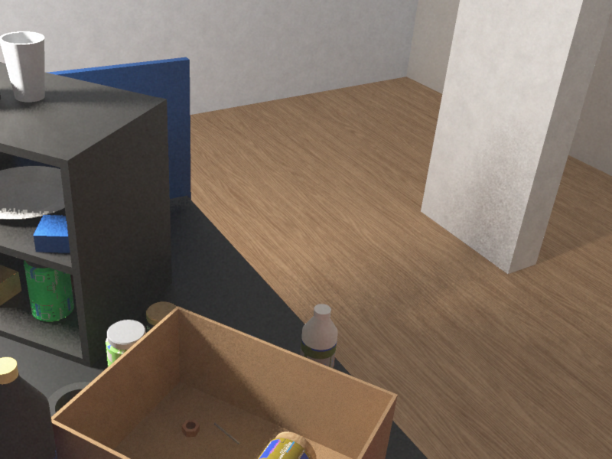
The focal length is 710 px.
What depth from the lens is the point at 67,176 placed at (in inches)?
43.17

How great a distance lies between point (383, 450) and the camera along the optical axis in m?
1.098

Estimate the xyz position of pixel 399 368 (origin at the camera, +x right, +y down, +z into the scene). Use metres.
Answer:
(0.321, 0.475, 2.424)

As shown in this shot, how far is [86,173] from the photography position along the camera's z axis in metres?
1.135

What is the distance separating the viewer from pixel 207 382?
49.17 inches

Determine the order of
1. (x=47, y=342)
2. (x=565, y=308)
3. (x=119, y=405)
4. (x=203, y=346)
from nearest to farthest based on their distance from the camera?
(x=119, y=405) → (x=203, y=346) → (x=47, y=342) → (x=565, y=308)

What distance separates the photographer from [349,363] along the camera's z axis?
95.44 inches

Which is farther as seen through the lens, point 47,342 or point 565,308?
point 565,308

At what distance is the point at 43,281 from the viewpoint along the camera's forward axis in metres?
1.321

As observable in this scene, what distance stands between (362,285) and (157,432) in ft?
5.610

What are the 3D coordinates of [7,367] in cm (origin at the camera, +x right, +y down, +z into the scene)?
(-36.0, 16.6, 85.3)

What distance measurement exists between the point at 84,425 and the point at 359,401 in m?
0.413

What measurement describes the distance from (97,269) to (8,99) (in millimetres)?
345

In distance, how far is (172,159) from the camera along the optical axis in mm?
1797

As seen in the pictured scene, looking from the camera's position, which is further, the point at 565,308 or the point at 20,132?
the point at 565,308

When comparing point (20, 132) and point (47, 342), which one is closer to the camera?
point (20, 132)

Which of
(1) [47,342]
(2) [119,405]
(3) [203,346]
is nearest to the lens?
(2) [119,405]

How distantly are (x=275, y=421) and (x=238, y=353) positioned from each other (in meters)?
0.142

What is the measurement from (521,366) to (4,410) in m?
1.986

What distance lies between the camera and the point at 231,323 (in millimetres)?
1441

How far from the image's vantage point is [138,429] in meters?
1.182

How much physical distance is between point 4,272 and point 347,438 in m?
0.768

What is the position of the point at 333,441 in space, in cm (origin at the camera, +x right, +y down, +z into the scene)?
(4.5, 35.0, 116.7)
